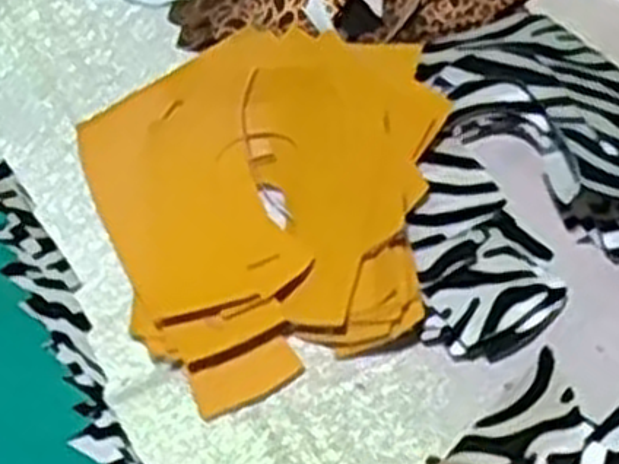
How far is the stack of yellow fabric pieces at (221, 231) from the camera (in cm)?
56.1
